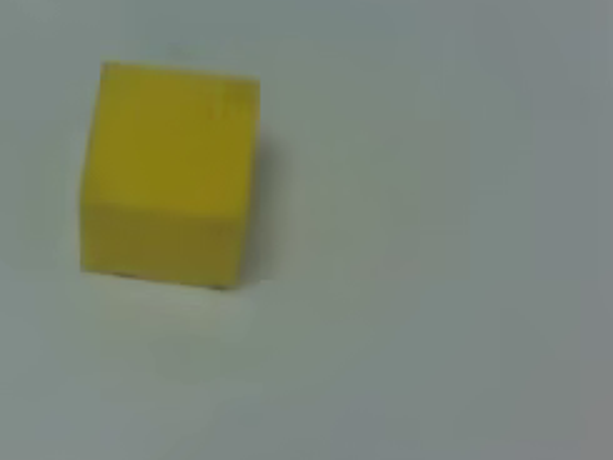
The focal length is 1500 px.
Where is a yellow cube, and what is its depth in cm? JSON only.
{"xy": [163, 203], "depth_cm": 35.7}
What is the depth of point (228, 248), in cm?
36.7
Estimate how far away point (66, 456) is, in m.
0.359
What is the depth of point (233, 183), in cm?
36.0
